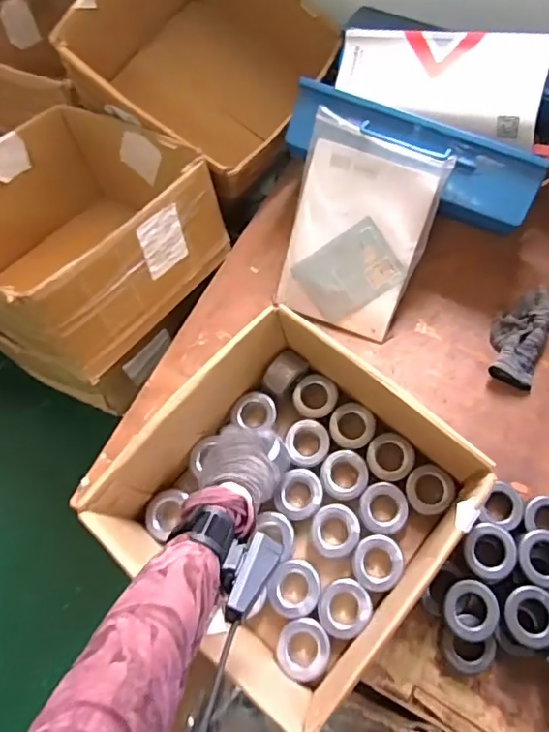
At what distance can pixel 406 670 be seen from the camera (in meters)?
0.658

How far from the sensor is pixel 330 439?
71.5cm

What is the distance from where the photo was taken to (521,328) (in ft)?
2.404

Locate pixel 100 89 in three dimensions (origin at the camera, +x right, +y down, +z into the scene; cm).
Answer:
(-25.3, -41.0, 79.0)

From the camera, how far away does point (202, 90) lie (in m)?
0.917

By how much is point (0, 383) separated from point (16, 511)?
1.324ft

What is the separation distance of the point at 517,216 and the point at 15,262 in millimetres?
786

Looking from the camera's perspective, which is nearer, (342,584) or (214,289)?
(342,584)

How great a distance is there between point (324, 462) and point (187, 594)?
31.2 centimetres

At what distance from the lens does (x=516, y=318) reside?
733mm

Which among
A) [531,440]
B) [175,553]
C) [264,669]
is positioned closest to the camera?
[175,553]

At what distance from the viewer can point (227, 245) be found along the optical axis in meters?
0.860

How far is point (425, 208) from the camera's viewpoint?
0.684 metres

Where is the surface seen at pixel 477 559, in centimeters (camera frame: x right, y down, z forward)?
(23.9, 22.2, 62.5)

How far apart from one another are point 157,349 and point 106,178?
0.344m

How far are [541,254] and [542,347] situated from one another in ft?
0.502

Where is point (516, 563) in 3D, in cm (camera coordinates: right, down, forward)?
(28.0, 22.4, 61.3)

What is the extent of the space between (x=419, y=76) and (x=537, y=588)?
0.655 m

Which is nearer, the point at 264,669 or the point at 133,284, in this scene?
the point at 264,669

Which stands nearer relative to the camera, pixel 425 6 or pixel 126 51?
pixel 425 6

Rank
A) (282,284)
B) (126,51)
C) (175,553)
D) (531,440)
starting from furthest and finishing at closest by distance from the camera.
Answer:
(126,51)
(282,284)
(531,440)
(175,553)

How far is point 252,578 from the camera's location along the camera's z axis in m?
0.475

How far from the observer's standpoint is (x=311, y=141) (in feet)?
2.336
